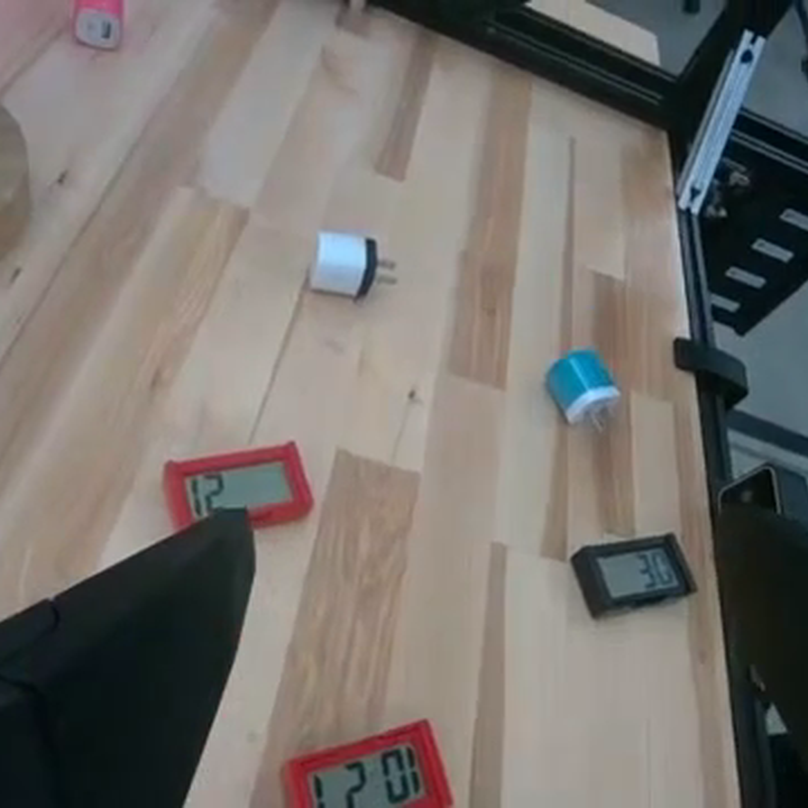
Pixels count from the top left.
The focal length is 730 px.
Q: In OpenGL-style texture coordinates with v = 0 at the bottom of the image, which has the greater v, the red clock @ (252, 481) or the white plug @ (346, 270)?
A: the white plug
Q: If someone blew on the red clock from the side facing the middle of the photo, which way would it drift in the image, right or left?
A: left
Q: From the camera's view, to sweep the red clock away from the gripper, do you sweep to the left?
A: yes
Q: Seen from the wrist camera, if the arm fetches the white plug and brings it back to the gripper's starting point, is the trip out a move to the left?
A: yes
